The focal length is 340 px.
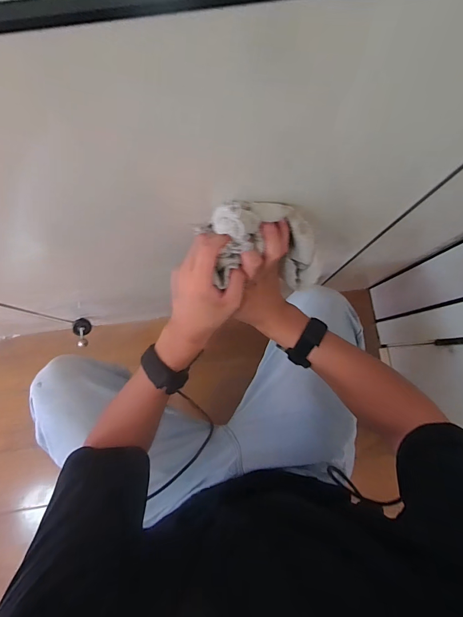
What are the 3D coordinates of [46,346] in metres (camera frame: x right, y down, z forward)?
(-0.528, 0.108, 0.963)

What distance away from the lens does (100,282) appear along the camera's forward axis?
76.1 centimetres

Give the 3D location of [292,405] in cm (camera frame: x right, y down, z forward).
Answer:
(10.0, 16.0, 55.4)

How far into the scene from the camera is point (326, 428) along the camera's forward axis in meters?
0.530

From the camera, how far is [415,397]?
1.204 feet

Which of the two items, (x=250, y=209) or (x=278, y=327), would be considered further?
(x=278, y=327)

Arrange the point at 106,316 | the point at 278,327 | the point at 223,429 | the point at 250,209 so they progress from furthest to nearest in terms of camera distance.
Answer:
1. the point at 106,316
2. the point at 223,429
3. the point at 278,327
4. the point at 250,209

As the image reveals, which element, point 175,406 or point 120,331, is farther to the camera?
point 120,331

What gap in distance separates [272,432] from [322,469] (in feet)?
0.297

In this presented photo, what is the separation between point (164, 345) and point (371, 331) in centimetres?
71.3

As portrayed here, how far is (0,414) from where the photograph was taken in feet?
3.199

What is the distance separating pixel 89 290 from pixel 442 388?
766mm

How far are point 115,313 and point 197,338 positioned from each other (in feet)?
1.552

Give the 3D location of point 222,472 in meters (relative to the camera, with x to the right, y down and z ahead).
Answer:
(-0.014, 0.253, 0.522)

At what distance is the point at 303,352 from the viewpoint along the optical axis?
425 millimetres

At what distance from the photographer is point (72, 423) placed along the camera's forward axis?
54.3 cm

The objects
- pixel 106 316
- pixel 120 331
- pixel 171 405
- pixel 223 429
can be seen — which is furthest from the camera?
pixel 120 331

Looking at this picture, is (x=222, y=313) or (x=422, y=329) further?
(x=422, y=329)

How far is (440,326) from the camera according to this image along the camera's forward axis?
65.9 cm

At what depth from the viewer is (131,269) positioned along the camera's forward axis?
2.523ft

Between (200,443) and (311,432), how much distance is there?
176 millimetres

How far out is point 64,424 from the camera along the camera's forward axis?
0.540m

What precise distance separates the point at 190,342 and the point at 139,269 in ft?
1.434
